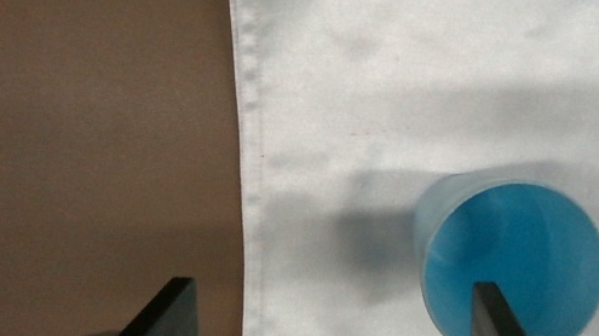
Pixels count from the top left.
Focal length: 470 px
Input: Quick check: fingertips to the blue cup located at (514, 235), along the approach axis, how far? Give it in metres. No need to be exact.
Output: Around 0.10m.
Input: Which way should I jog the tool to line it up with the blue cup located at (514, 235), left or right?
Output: Right.
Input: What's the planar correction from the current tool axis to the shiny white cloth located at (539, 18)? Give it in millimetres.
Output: 110mm to the right, 114mm up.
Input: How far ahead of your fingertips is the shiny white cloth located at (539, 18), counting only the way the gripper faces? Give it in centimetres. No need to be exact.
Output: Around 11cm.
